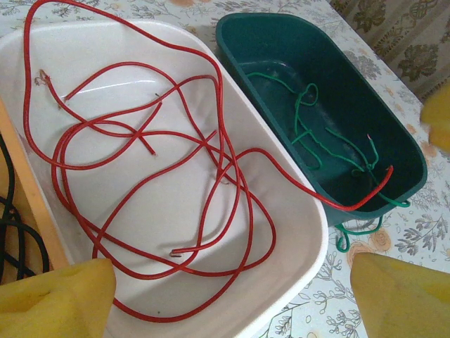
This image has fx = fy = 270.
The forward offset of the white tray at column 158, row 222 from the gripper's fingertips along the gripper's axis is 10.6 centimetres.
The sideways correction needed to align the end effector with the teal tray at column 280, row 46 is 6.5 centimetres to the right.
The lateral offset of the white tray at column 158, row 222 from the gripper fingertips is 5.6 centimetres to the left.
The remaining forward travel before the fingers are even with the teal tray at column 280, row 46 is 31.4 centimetres.
